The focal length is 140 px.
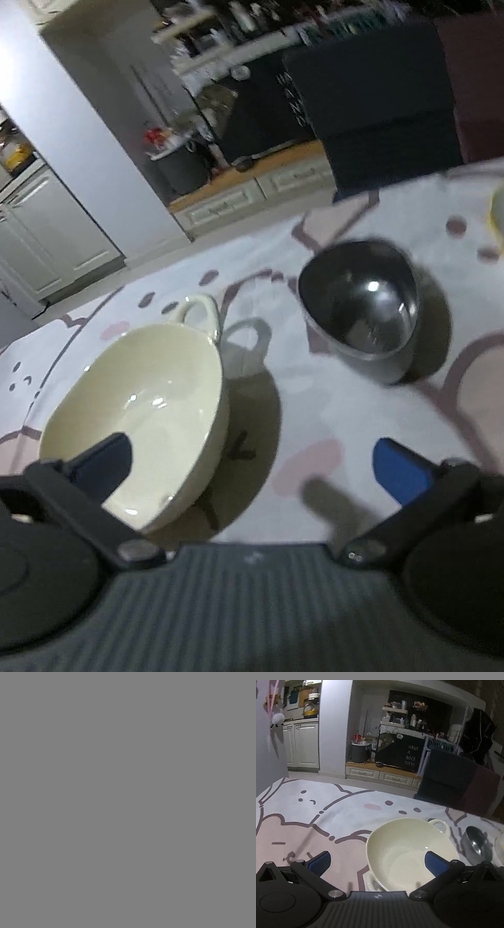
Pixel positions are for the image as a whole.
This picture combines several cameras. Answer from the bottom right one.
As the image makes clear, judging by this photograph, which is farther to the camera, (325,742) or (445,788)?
(325,742)

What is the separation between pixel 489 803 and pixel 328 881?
91.47 inches

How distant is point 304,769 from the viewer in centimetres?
210.9

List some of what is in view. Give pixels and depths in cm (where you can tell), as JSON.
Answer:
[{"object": "tablecloth", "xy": [302, 829], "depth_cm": 29.8}, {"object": "dark chair", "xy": [454, 779], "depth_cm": 98.0}, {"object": "cream bowl", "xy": [408, 848], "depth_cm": 30.3}, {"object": "cream two-handled dish", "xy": [439, 824]}]

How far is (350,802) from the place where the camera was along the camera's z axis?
40.7 centimetres

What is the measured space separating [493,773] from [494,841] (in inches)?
66.83

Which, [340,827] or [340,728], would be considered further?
[340,728]

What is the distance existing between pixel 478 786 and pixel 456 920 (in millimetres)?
2042

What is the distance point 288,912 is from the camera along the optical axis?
35 mm

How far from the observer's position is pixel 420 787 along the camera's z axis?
1115 mm

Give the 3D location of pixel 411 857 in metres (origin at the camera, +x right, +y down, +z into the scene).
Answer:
(0.069, 0.112, 0.283)

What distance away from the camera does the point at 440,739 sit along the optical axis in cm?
161.6

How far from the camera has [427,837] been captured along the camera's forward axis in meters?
0.30

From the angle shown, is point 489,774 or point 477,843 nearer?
point 477,843

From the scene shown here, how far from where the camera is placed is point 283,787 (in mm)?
425

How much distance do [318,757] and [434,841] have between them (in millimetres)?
2137

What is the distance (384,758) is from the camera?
77.08 inches

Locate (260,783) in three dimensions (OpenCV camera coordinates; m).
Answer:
(-0.712, -0.147, 0.626)
